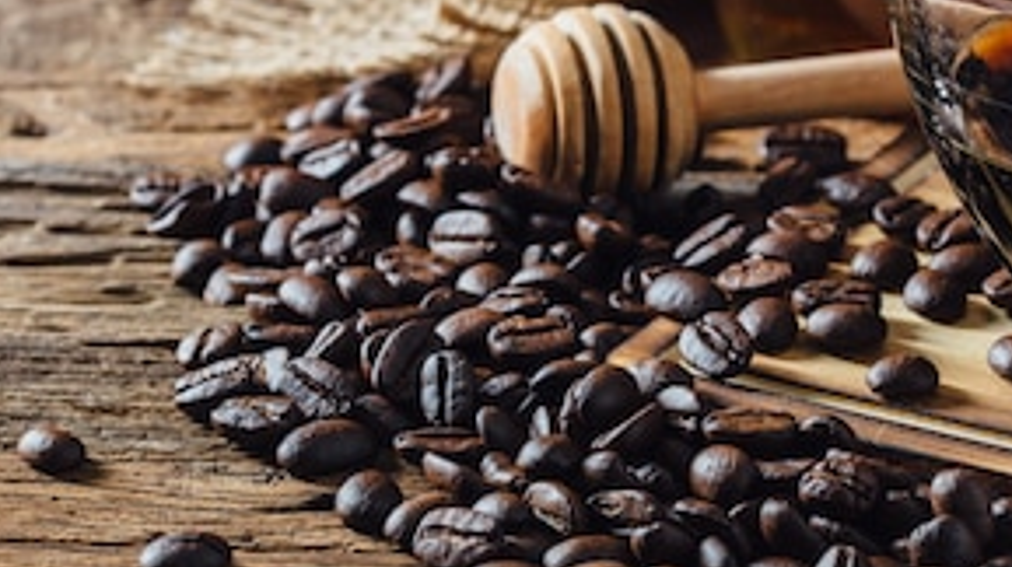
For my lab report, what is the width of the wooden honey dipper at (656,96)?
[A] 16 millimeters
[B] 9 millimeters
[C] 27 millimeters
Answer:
C
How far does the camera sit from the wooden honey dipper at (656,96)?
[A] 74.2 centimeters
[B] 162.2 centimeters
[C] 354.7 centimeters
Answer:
A
